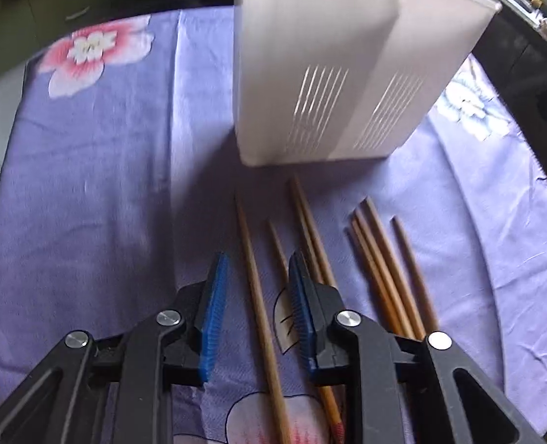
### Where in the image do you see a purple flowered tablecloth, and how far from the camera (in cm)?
88,181, 19.8cm

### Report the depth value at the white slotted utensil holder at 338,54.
Approximately 12.8cm

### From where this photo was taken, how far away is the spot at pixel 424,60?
Approximately 13.6cm

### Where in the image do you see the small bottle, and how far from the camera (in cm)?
Not visible

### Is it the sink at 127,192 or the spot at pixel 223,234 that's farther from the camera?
Can't see any sink

